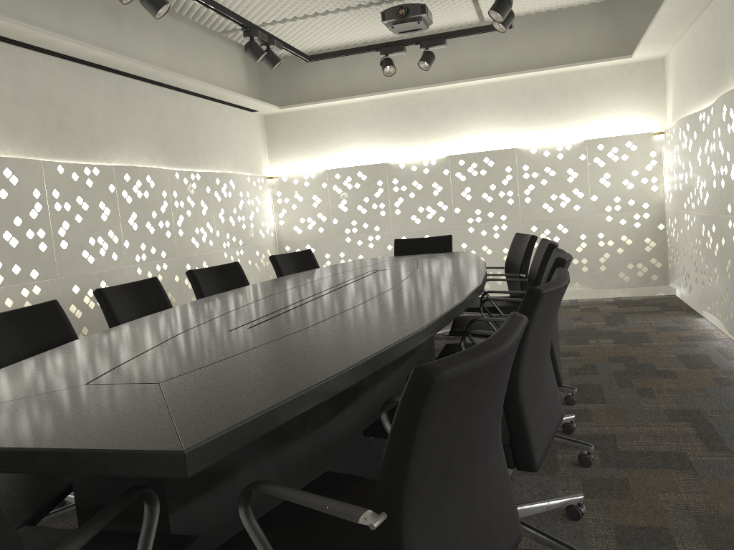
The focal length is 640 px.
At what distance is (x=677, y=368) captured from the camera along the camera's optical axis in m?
3.33

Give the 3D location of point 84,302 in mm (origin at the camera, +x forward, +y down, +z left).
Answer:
(3698, 161, 1645)

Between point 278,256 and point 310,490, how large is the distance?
273 centimetres

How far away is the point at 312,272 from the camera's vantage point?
11.7 ft

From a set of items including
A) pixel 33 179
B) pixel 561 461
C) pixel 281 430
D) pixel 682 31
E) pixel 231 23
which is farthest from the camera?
pixel 231 23

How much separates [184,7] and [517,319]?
411cm

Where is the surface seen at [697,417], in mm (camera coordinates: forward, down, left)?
(2619, 586, -1363)

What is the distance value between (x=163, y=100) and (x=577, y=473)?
3910mm

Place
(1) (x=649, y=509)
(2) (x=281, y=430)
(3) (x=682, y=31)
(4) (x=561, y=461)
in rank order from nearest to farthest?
(2) (x=281, y=430) → (1) (x=649, y=509) → (4) (x=561, y=461) → (3) (x=682, y=31)

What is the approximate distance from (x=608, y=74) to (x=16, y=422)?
5.52m

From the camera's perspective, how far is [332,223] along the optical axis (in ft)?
20.3

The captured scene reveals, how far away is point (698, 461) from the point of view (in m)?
2.20

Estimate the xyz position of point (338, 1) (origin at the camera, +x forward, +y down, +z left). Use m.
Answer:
(4.61, -1.99, 0.21)

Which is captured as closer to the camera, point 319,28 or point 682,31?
point 682,31

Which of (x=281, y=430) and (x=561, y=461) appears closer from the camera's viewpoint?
(x=281, y=430)

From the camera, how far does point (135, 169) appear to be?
4222mm

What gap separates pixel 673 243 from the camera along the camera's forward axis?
5.09 meters

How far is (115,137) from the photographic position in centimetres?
416

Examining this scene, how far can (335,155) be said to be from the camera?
625 centimetres

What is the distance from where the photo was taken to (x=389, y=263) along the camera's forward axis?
12.0ft

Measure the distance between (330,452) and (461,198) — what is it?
171 inches

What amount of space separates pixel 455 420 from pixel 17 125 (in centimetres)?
334

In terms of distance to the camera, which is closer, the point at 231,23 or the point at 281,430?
the point at 281,430
